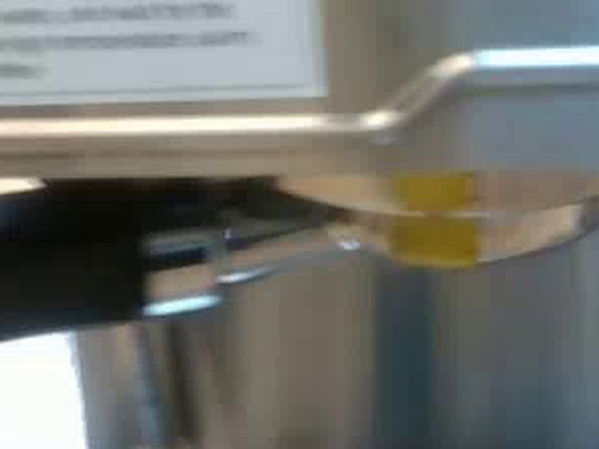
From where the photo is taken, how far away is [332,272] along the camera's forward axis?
0.958 feet

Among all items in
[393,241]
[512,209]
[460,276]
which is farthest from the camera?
[460,276]

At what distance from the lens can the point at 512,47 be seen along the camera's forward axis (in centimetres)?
14.8

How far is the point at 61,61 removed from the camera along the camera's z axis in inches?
6.12

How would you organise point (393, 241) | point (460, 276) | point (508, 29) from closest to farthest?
point (508, 29)
point (393, 241)
point (460, 276)

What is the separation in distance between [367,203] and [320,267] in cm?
11.2

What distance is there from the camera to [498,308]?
292 mm

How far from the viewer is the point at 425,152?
15.5 centimetres

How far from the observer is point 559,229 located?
198mm

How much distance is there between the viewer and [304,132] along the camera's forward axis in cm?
15.6

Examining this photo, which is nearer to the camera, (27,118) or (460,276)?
(27,118)

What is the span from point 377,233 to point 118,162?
0.184 ft

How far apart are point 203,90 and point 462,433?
0.180 metres

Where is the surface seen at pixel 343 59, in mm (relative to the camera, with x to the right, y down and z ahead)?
(5, -20, 151)

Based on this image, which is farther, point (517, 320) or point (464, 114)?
point (517, 320)

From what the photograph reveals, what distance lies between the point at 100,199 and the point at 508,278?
0.384 feet

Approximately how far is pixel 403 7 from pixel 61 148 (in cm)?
4.8

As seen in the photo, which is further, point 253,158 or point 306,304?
point 306,304

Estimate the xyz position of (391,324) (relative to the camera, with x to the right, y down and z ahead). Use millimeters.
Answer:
(22, 24, 298)

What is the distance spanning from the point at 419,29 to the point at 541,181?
1.33 inches

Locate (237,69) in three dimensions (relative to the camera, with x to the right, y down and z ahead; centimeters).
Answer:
(-0.7, -1.9, 15.3)

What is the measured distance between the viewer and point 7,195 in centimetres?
20.7

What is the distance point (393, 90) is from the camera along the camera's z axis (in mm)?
152
